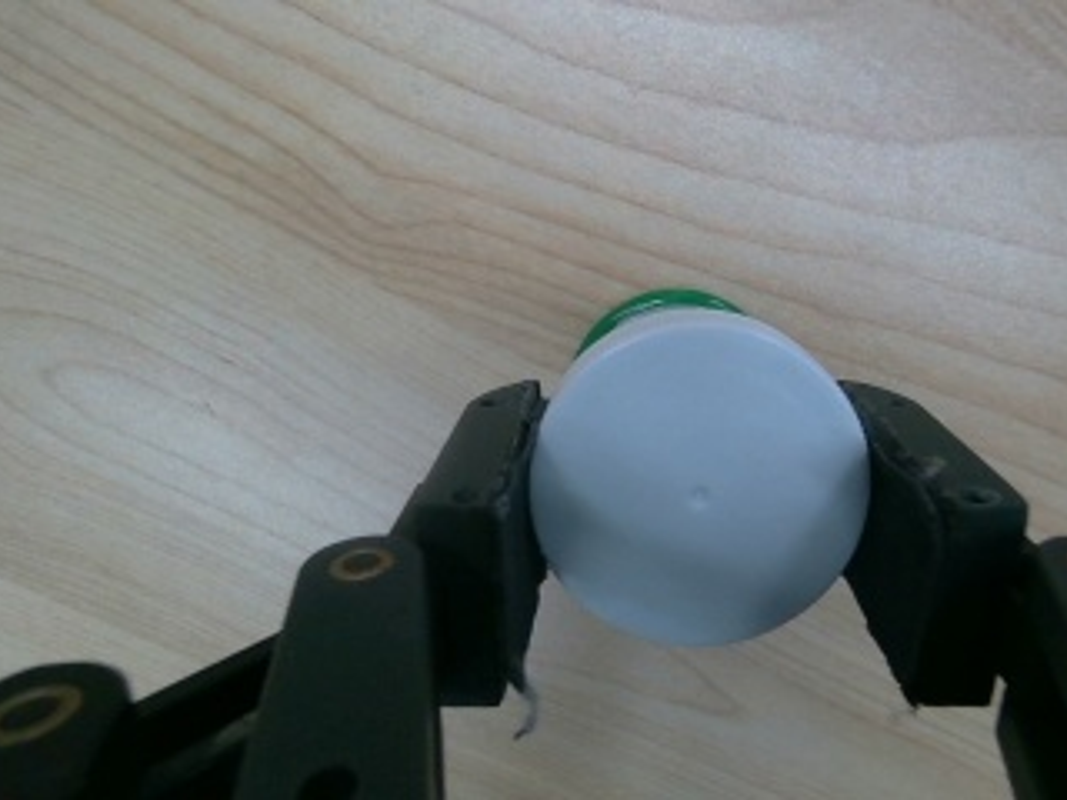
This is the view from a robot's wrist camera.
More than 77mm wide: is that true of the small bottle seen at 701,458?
no
